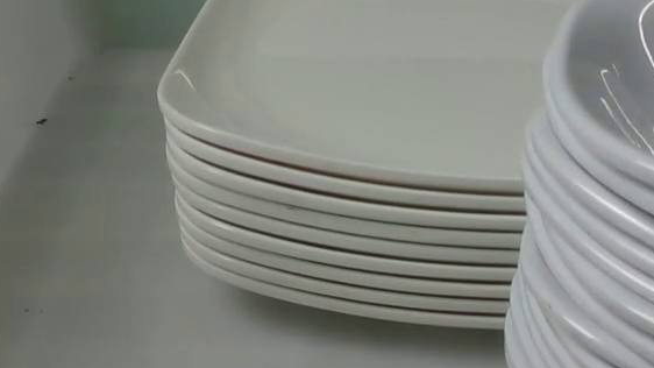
Prompt: Report the depth value at the point at [414, 28]. Use metres.
Response: 0.471

Prompt: Estimate the real-world distance between the point at [599, 179] and the point at [414, 28]. Use metres.
Response: 0.273

Prompt: How far into the scene is the point at [624, 283], counting from the camera? Use metres.
Response: 0.208

Prompt: From the camera's point of view, is the point at [599, 179] or the point at [33, 160] farther away?
Response: point at [33, 160]

Prompt: Depth of the point at [208, 105] from the viewer? Use metres.
Response: 0.384

Prompt: what is distance of the point at [36, 327] to the camera
Use metres.
Response: 0.391

Prompt: Where along the depth axis is the point at [156, 327], counting from the camera? Use metres.
Response: 0.390

Prompt: how far away is the point at [208, 105] from the point at [33, 160]
Use metres.
Response: 0.153

